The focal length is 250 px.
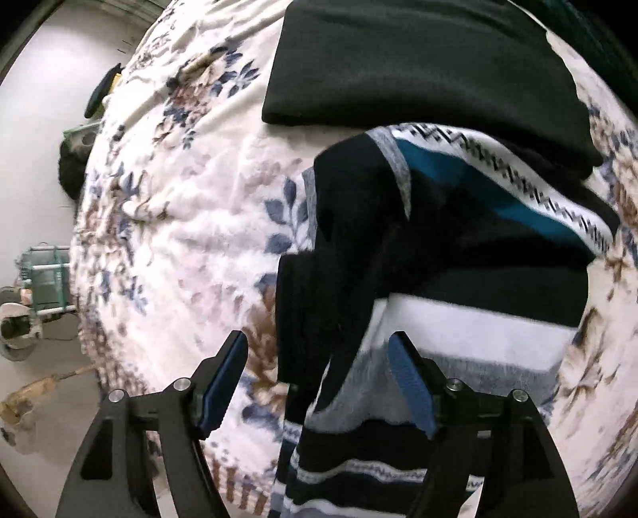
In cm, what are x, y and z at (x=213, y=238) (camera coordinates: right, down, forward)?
(-11.5, -3.4, 26.1)

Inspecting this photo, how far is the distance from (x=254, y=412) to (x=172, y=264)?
0.220 meters

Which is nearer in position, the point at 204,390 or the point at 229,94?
the point at 204,390

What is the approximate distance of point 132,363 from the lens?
36.3 cm

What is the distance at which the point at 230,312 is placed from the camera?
0.842 feet

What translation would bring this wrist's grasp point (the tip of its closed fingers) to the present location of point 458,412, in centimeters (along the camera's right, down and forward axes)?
(4.5, 1.0, -7.0)

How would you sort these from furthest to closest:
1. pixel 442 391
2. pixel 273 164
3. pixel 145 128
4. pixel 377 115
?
pixel 145 128 > pixel 273 164 > pixel 377 115 > pixel 442 391

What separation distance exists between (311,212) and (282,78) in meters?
0.150

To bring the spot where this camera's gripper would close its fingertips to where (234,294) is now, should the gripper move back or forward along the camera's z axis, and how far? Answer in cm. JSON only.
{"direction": "forward", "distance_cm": 12.4}

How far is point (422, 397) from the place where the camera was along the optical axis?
0.074m

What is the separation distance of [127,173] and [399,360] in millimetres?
526

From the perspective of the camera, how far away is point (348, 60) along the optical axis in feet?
0.573

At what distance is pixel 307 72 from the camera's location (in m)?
0.188

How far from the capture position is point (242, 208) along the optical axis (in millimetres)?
247

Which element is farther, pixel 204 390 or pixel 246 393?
pixel 246 393

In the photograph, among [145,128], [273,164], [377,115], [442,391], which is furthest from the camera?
[145,128]

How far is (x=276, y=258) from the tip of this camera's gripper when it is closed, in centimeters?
12.0

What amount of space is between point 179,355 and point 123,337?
212 mm

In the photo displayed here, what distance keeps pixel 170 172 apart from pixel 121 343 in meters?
0.365

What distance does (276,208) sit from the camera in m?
0.233

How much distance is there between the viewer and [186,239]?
0.909 feet

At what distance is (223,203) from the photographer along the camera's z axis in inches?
10.05

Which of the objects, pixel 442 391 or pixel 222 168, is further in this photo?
pixel 222 168

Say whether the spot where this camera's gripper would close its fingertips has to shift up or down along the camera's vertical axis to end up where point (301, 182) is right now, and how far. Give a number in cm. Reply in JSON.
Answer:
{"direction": "up", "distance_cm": 11.8}

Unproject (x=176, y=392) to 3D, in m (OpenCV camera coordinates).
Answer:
(-0.048, 0.043, 0.067)

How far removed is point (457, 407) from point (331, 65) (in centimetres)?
27.3

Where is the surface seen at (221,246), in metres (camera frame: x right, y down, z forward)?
(-0.103, -0.024, 0.257)
